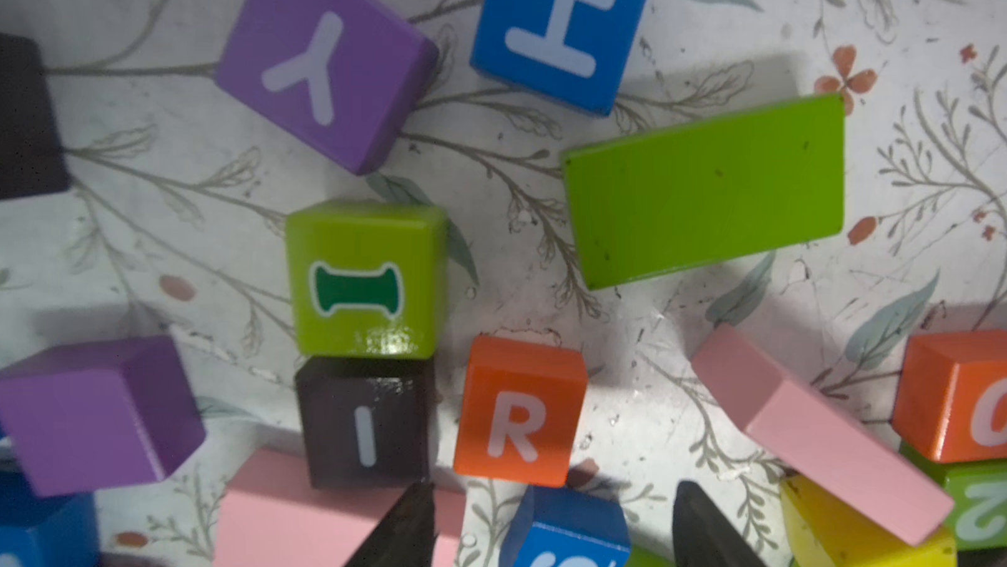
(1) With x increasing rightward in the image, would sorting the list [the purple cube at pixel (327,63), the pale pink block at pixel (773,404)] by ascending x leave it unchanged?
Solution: yes
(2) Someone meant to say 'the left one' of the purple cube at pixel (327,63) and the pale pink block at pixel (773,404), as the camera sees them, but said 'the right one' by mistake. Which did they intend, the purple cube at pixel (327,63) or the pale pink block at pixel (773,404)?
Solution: the purple cube
